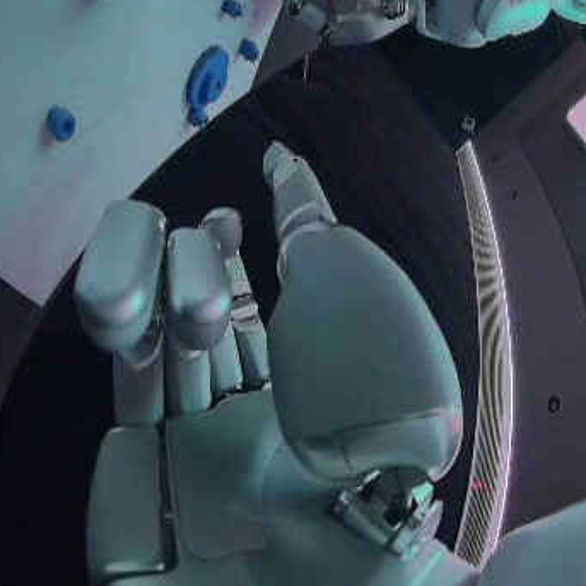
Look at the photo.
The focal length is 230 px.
What margin of depth does pixel (x=342, y=152) have over the gear located at (x=205, y=76)? No need to be exact. Reply in plain English. My estimate is 85 cm.
What margin of depth does pixel (x=465, y=94) have over pixel (x=356, y=135)? No need to be exact. Reply in plain English. My estimate is 69 cm.
What margin of depth does pixel (x=404, y=159) have over pixel (x=316, y=111)? No need to be exact. Reply in plain English. My estimate is 35 cm.
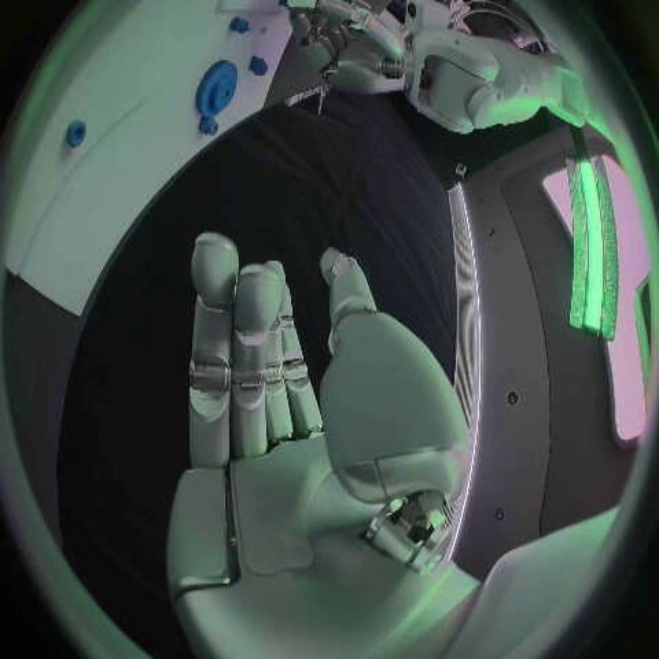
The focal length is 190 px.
What margin of depth does pixel (x=435, y=258) have over pixel (x=391, y=164)? No need to be exact. Reply in plain English. My estimate is 22 cm.
What margin of depth does pixel (x=415, y=217) have over pixel (x=365, y=172)? No need to be exact. Reply in plain English. My estimate is 31 cm.
What margin of depth does pixel (x=426, y=214) have over pixel (x=301, y=298)? No need to be exact. Reply in plain English. My estimate is 78 cm.
